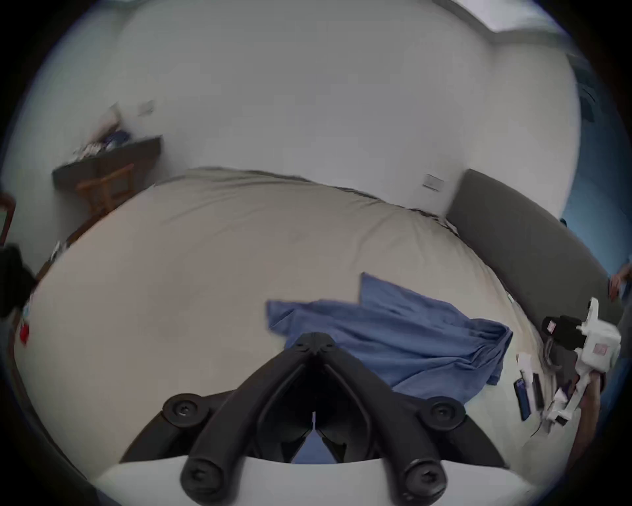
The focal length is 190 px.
Tell me: pixel column 266, row 327 or pixel column 478, row 283, which is nearer the camera?
Pixel column 266, row 327
From where this photo was taken, how far away is pixel column 369, row 100?
856 millimetres
Length of the straight line joining pixel column 175, row 311 and pixel column 369, row 100?
1326 millimetres
Do you think pixel column 175, row 311 or pixel column 267, row 107 is closer to the camera?
Pixel column 175, row 311
Depth of pixel column 266, row 353 from the viewer?
278 millimetres
Report the point-to-point distance between pixel column 266, row 353 and pixel column 267, row 107.
1213 millimetres
Where along the depth axis is pixel column 433, row 179, counting from the camera?
1153 millimetres
Between pixel column 266, row 327 and pixel column 478, row 283, how far is it?
882 millimetres
